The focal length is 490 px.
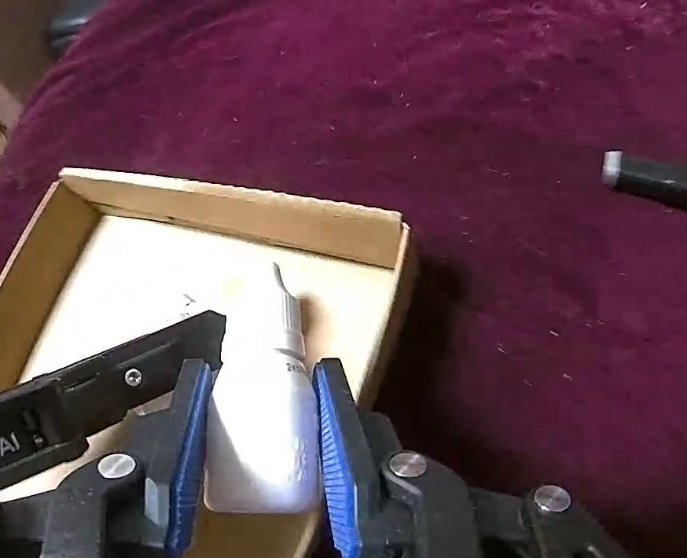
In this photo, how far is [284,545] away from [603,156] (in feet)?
0.645

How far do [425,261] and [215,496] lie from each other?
122 millimetres

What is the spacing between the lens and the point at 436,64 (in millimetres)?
229

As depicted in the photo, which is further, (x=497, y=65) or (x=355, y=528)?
(x=497, y=65)

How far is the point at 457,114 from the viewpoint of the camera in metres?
0.213

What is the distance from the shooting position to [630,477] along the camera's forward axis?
132 mm

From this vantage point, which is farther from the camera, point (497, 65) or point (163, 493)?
point (497, 65)

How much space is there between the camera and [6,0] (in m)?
0.875

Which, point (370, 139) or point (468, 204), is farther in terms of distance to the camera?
point (370, 139)

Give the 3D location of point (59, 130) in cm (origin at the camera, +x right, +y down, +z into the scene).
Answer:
(-21.7, -11.4, 31.5)

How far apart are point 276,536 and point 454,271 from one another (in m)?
0.118

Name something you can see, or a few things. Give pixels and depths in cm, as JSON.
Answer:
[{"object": "plain white squeeze bottle", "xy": [264, 440], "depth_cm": 9.7}, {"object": "maroon tablecloth", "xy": [481, 64], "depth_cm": 22.1}]

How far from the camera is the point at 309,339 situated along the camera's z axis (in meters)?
0.186

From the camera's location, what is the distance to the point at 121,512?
6.7 centimetres

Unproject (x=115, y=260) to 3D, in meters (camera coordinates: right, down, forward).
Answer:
(-0.120, -0.009, 0.235)

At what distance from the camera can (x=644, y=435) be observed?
0.136 meters

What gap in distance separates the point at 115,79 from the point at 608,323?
14.13 inches

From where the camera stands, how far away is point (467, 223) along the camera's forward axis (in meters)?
0.190
